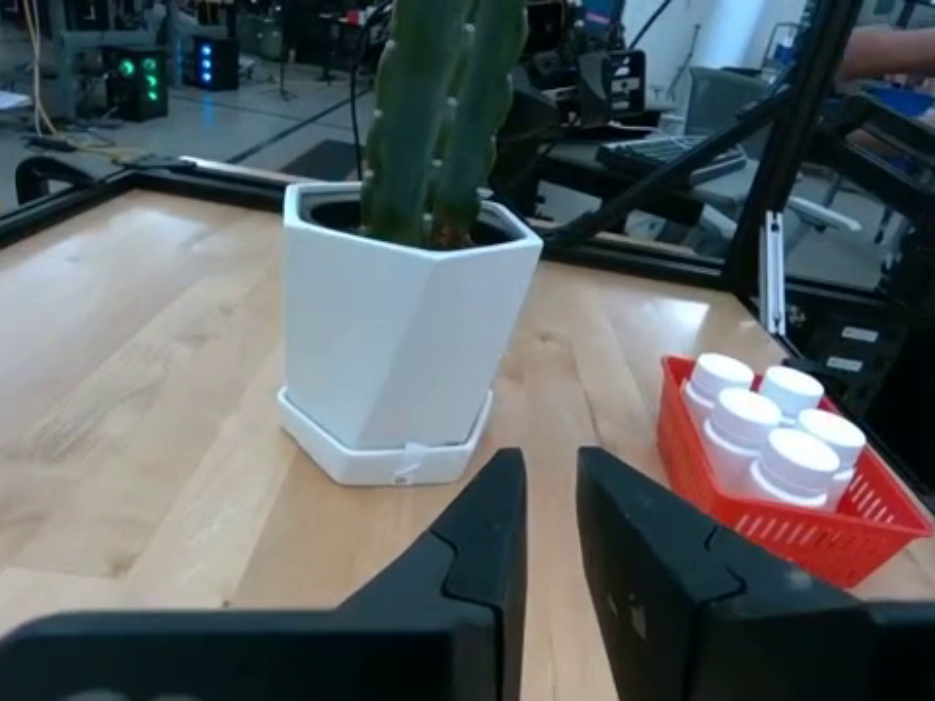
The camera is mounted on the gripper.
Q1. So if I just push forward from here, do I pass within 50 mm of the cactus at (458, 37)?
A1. No.

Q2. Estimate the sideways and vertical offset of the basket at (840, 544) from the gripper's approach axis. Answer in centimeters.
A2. Right by 17.6 cm and down by 15.2 cm.

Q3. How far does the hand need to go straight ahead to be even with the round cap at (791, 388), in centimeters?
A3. 26.5 cm.

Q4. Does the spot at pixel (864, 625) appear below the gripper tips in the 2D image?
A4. Yes.

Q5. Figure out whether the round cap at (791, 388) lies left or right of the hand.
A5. Right.

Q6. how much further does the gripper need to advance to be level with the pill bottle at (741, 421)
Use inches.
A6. 8.6 in.

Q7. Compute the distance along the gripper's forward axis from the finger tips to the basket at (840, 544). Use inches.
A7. 7.2 in.

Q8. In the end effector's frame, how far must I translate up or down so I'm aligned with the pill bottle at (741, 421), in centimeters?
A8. Down by 9.7 cm.

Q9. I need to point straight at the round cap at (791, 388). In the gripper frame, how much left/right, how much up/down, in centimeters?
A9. Right by 17.8 cm and down by 9.6 cm.

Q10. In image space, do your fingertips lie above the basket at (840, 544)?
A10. Yes.

